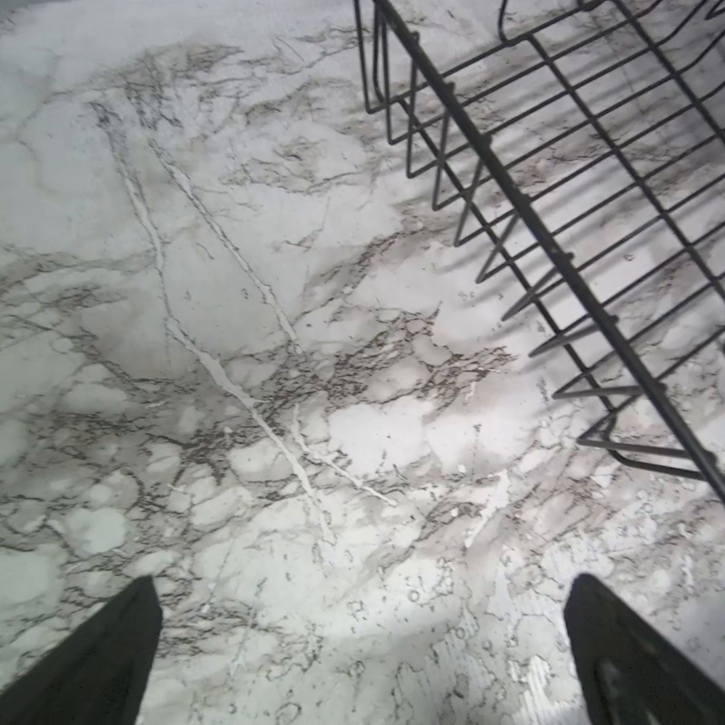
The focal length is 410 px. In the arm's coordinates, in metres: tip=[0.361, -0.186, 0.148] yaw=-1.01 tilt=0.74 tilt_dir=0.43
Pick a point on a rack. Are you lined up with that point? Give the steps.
Rack: at (706, 124)
Going straight down, the gripper lands at: (326, 529)
Error right in the picture ≈ 0.279 m
Error up in the picture ≈ 0.263 m
Picture right, in the arm's axes = (cos(yaw), sin(yaw)) = (cos(-1.01), sin(-1.01)) = (0.532, -0.847)
Picture up, in the arm's axes = (-sin(yaw), cos(yaw)) = (0.847, 0.532)
Move = error right * picture right + error up * picture up = 0.279 * (0.532, -0.847) + 0.263 * (0.847, 0.532) = (0.371, -0.096) m
New position = tip + move = (0.361, -0.186) + (0.371, -0.096) = (0.732, -0.282) m
Length of the move = sqrt(0.371^2 + (-0.096)^2) = 0.383 m
Lined up (within 0.02 m)? 0.383 >= 0.02, so no
